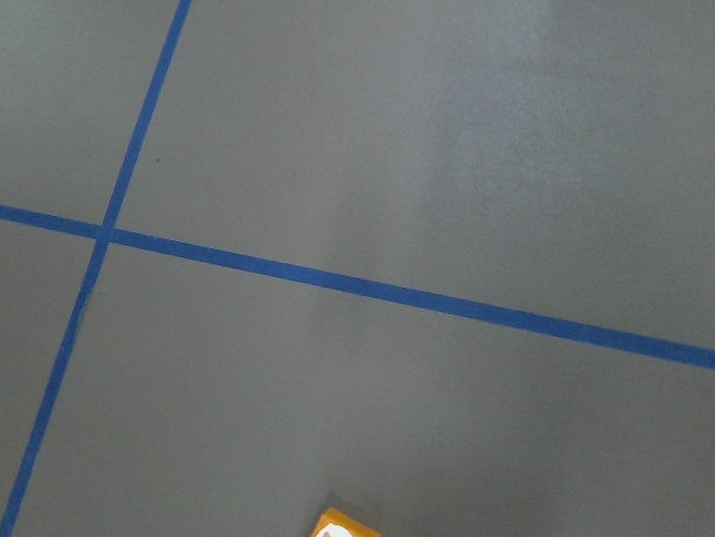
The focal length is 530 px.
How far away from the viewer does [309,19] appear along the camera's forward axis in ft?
1.198

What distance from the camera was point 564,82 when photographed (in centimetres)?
32.3

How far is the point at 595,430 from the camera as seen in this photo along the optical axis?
28.0 centimetres

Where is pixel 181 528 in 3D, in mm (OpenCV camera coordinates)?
(-101, 149, 306)

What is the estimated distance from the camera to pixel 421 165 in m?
0.328

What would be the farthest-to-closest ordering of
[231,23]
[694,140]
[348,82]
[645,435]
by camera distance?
[231,23] > [348,82] > [694,140] > [645,435]

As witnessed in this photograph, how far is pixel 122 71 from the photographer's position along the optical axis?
38.4 centimetres

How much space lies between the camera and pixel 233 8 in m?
0.379

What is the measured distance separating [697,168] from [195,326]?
0.307 metres

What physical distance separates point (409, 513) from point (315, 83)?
10.56 inches

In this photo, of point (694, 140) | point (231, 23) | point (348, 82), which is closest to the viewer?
point (694, 140)

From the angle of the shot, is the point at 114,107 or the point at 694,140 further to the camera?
the point at 114,107

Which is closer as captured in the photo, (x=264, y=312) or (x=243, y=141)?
(x=264, y=312)

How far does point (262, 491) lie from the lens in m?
0.302

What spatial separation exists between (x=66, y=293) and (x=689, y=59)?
1.360 ft

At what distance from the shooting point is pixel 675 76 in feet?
1.024

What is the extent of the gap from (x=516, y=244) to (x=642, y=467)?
5.19 inches

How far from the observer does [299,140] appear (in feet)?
1.138

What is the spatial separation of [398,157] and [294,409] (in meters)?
0.164

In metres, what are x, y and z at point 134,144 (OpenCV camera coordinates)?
(-0.155, -0.086, 0.368)

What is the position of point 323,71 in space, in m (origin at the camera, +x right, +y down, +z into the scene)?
(-0.023, -0.132, 0.355)

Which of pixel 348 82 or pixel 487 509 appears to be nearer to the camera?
pixel 487 509

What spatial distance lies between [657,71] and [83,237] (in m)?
0.378
